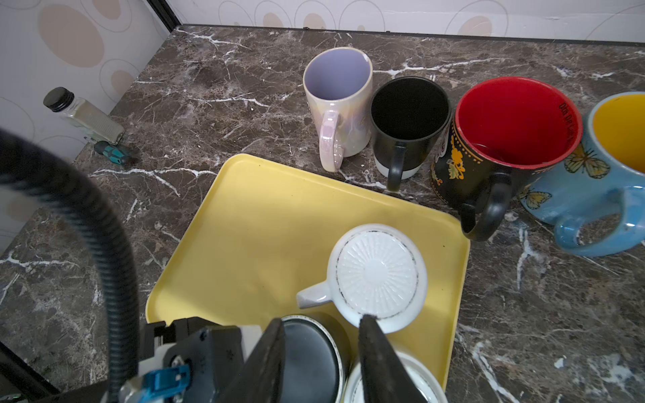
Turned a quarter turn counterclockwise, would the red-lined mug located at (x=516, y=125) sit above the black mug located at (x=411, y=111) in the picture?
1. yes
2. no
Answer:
1
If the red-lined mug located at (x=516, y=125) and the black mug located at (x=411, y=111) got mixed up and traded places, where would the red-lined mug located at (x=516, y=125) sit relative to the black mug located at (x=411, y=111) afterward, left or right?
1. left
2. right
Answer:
1
